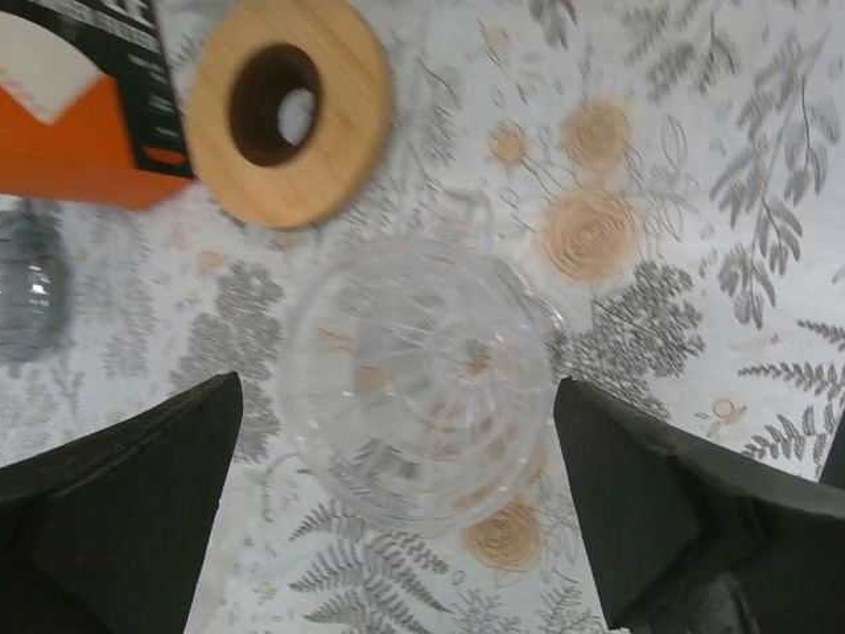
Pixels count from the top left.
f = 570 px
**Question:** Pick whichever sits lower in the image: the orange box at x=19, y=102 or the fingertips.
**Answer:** The fingertips are lower in the image.

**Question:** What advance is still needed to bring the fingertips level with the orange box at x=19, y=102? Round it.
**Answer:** Around 16 centimeters forward.

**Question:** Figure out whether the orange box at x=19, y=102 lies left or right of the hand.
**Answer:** Looks like left.

